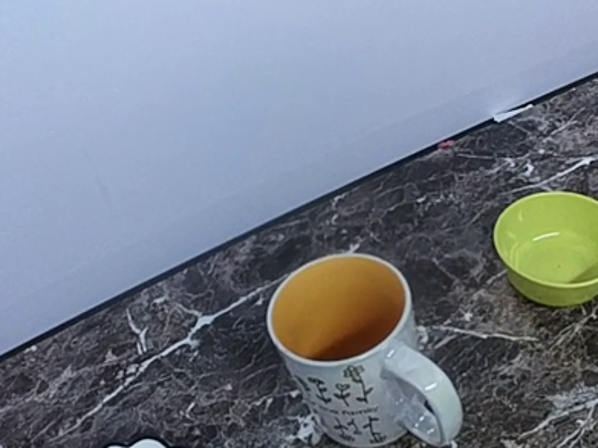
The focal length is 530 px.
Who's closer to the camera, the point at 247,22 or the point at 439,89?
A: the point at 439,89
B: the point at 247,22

B

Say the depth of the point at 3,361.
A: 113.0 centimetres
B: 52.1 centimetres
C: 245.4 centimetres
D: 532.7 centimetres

B

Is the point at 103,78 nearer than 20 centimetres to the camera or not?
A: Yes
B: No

B

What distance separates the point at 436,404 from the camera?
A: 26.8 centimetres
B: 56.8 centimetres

A

